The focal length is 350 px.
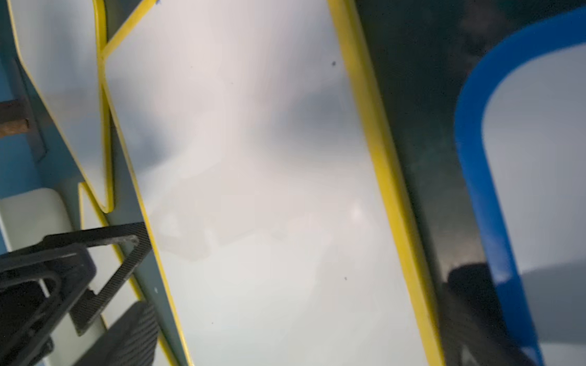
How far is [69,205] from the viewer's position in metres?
0.49

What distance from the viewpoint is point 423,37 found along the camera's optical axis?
0.271 feet

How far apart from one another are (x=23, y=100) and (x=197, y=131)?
53.5cm

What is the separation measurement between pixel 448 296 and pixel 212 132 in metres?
0.11

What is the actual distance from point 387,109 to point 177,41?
10.8 centimetres

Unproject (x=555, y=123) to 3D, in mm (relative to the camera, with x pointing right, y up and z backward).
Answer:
(52, 11, -70)

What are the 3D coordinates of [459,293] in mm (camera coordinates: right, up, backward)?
(44, -27, -100)

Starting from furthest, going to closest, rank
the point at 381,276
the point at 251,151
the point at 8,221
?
the point at 8,221, the point at 251,151, the point at 381,276

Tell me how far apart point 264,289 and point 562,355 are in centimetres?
11.1

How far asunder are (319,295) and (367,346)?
0.074 feet

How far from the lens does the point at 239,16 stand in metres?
0.12

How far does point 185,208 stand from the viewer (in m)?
0.20

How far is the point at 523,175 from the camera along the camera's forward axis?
0.08 meters

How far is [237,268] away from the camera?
7.12 inches

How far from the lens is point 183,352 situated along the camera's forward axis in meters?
0.29

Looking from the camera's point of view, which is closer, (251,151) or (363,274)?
(363,274)

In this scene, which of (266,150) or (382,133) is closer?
(382,133)

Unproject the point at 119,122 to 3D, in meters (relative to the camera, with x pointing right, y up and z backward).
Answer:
(-0.120, 0.040, -0.238)

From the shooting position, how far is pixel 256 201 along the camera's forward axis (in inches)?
5.96

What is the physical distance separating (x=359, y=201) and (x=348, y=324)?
4.7 centimetres

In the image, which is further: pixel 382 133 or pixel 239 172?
pixel 239 172

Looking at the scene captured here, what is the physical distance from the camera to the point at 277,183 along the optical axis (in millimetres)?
138

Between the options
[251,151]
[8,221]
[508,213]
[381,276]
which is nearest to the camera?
[508,213]
